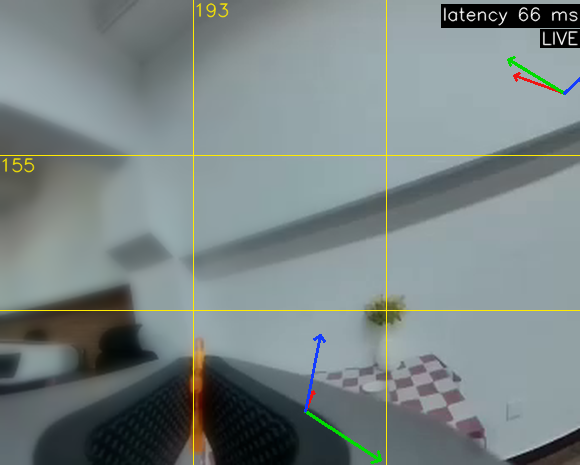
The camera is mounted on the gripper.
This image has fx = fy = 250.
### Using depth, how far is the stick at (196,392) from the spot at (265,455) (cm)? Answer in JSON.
{"result_cm": 4.1}

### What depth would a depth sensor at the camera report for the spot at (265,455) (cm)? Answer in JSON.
{"result_cm": 6.8}

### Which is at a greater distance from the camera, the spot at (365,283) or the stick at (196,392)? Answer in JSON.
{"result": "spot at (365,283)"}

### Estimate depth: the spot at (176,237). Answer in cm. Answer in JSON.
{"result_cm": 128.5}

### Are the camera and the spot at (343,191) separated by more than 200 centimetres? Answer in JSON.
{"result": false}

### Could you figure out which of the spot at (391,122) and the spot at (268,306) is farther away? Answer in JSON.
{"result": "spot at (268,306)"}

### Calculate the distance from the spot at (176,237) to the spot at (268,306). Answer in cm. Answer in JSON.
{"result_cm": 62.9}

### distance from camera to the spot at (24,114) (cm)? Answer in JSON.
{"result_cm": 63.8}

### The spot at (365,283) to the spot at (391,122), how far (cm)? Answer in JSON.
{"result_cm": 71.2}

